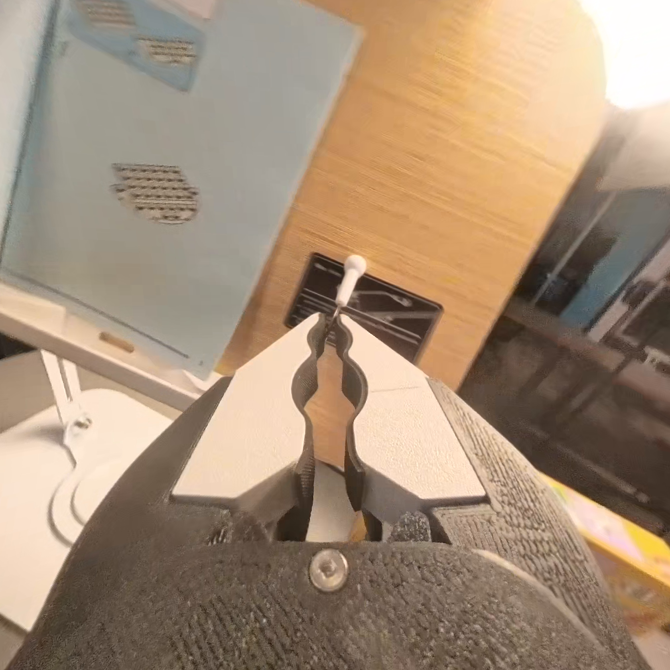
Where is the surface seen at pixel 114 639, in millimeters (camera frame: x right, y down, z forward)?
(-30, 41, 41)

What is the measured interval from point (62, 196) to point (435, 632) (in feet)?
0.70

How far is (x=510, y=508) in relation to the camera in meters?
0.06

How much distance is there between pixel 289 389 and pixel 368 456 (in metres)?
0.03

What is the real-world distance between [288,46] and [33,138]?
4.92 inches

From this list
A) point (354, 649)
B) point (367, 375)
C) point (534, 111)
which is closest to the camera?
point (354, 649)

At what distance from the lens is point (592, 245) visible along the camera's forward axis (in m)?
4.88

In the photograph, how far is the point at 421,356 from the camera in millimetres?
160

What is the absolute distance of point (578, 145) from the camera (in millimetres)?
143

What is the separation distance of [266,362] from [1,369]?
1.216 feet

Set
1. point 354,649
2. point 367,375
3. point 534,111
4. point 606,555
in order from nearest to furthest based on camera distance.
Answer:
1. point 354,649
2. point 367,375
3. point 534,111
4. point 606,555

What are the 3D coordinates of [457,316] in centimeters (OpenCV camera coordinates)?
(5.9, -0.8, 15.6)

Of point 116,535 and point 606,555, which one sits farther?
point 606,555

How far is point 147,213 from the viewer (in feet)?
0.51

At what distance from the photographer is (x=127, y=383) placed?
14.9cm

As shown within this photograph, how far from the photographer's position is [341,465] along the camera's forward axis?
0.561ft

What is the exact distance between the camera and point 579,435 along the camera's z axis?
7.944 feet

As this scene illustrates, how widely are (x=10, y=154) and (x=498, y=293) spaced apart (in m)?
0.24

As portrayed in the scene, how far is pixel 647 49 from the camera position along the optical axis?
246mm

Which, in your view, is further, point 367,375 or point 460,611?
point 367,375

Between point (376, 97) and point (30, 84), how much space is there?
0.15 meters

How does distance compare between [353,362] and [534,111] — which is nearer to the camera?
[353,362]

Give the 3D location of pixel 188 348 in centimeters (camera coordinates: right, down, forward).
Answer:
(-7.4, 0.7, 16.2)
